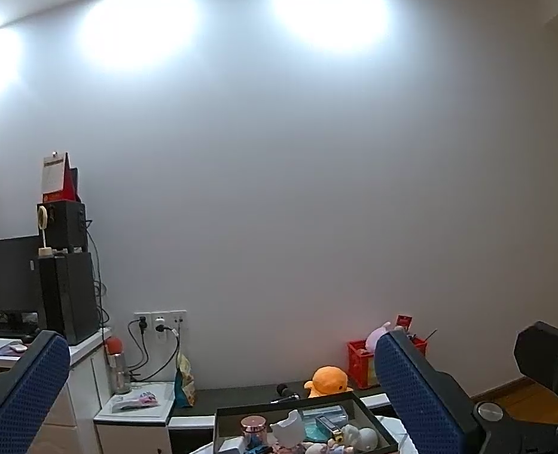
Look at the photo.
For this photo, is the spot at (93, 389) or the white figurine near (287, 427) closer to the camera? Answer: The white figurine near (287, 427), I think.
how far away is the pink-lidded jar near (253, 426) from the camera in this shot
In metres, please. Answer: Estimated at 0.57 metres.
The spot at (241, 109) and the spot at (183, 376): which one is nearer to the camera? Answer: It's the spot at (183, 376).
